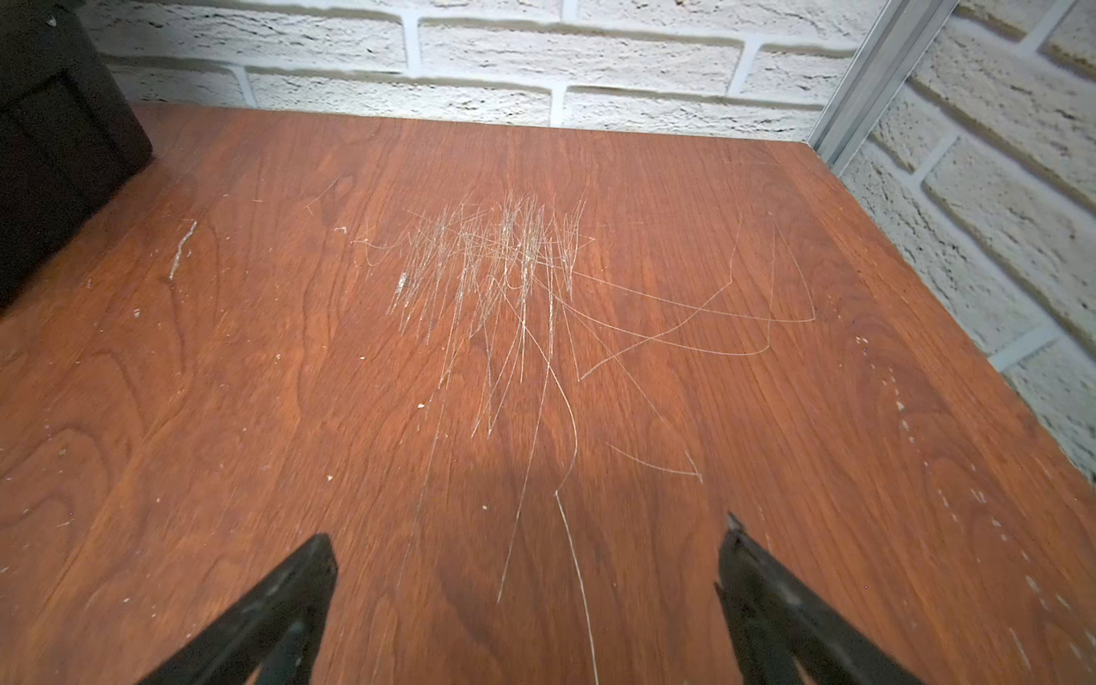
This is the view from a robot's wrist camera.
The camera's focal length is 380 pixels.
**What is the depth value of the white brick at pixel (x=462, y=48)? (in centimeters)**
The depth is 33.4 centimeters.

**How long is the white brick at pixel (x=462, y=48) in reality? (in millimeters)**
That's around 275 millimeters.

